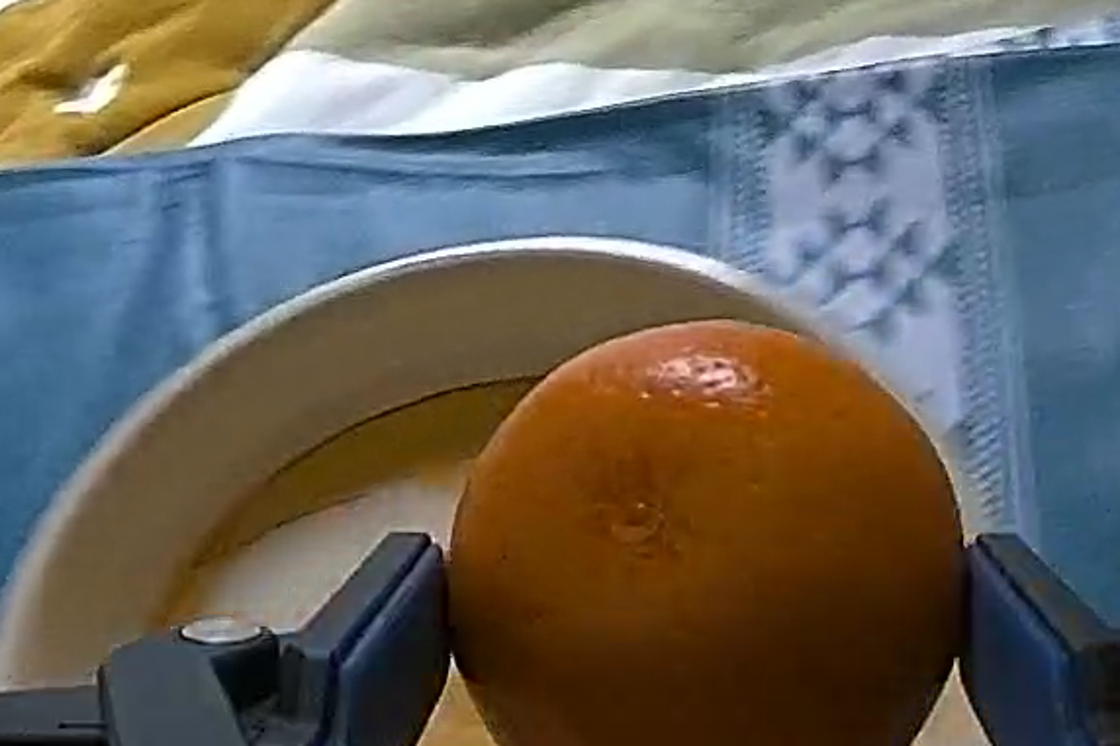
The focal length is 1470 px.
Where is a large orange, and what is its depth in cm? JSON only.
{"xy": [709, 547], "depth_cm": 12.4}
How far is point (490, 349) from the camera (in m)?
0.329
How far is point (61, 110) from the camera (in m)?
0.792
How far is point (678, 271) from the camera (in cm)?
31.4
